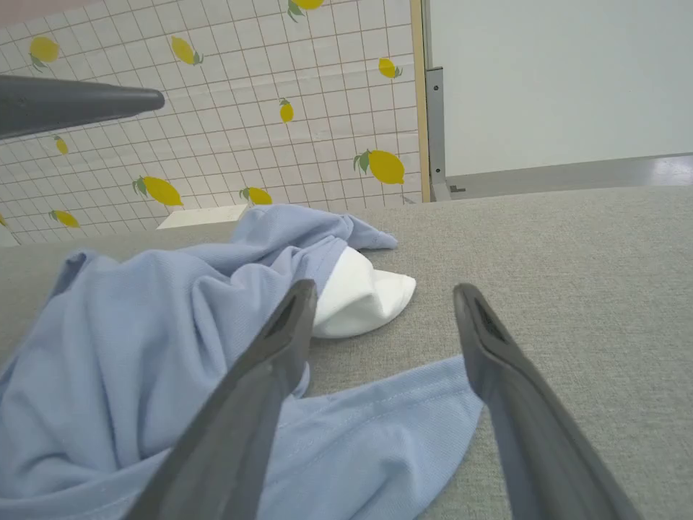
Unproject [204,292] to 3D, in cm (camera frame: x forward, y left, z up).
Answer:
(16.6, 6.4, -1.5)

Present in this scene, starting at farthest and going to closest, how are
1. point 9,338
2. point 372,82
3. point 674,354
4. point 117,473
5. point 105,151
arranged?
point 105,151
point 372,82
point 9,338
point 674,354
point 117,473

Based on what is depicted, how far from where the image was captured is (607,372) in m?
0.176

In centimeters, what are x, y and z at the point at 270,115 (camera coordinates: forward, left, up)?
(81.3, 16.9, 32.7)

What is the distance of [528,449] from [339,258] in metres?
0.164

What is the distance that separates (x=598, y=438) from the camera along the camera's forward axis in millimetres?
151

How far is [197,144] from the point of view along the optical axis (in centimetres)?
87.5

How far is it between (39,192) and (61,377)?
3.800 feet

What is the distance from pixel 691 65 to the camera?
2.586ft

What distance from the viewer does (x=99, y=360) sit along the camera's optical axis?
148 mm

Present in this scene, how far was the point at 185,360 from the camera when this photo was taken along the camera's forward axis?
0.147 m

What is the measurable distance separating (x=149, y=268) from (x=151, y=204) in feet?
3.114

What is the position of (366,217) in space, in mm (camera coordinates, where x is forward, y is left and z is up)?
(365, -22, 43)

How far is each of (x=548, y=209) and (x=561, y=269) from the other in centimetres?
9.9

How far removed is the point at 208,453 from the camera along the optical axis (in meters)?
0.060

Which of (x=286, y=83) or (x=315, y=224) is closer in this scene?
(x=315, y=224)

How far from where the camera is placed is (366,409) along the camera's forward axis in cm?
16.3

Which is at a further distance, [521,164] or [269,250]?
[521,164]

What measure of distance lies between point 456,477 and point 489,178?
103.0 cm

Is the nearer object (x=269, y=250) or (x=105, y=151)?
(x=269, y=250)

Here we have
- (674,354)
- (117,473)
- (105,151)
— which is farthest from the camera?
(105,151)

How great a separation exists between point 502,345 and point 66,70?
1064 millimetres

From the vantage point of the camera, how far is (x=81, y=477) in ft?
0.420
